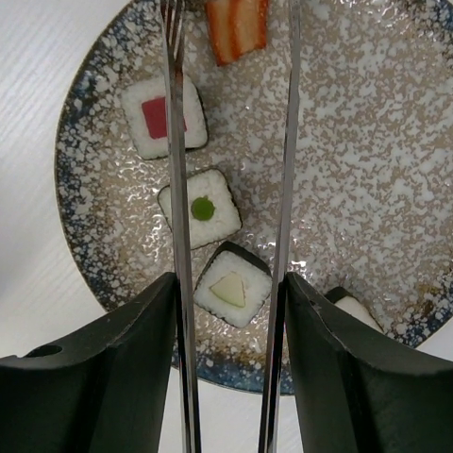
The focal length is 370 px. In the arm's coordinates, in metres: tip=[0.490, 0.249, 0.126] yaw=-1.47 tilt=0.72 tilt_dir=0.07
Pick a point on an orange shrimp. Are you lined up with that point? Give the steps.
Orange shrimp: at (238, 26)
Going straight down, the gripper lands at: (228, 242)
Offset right in the image ≈ 0.004 m
Offset up in the image ≈ 0.123 m
Image right, in the arm's axes = (cos(yaw), sin(yaw)) = (cos(-1.47), sin(-1.47)) = (0.101, -0.995)
Image up, in the arm's axes = (-sin(yaw), cos(yaw)) = (0.995, 0.101)
Move = offset right × image right + offset up × image up = 0.004 × (0.101, -0.995) + 0.123 × (0.995, 0.101) = (0.123, 0.008) m
Target = tip + move = (0.490, 0.249) + (0.123, 0.008) = (0.613, 0.257) m
Length of the move = √(0.123² + 0.008²) = 0.123 m
Lined up (within 0.02 m)? 0.123 ≥ 0.02, so no
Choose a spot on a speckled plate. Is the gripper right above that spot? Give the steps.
Speckled plate: at (391, 142)
Going straight down, the gripper lands at: (228, 242)
Offset right in the image ≈ 0.101 m
Offset up in the image ≈ 0.063 m
Image right, in the arm's axes = (cos(yaw), sin(yaw)) = (cos(-1.47), sin(-1.47)) = (0.101, -0.995)
Image up, in the arm's axes = (-sin(yaw), cos(yaw)) = (0.995, 0.101)
Move = offset right × image right + offset up × image up = 0.101 × (0.101, -0.995) + 0.063 × (0.995, 0.101) = (0.073, -0.094) m
Target = tip + move = (0.490, 0.249) + (0.073, -0.094) = (0.563, 0.155) m
Length of the move = √(0.073² + (-0.094)²) = 0.119 m
Lined up (within 0.02 m)? 0.119 ≥ 0.02, so no
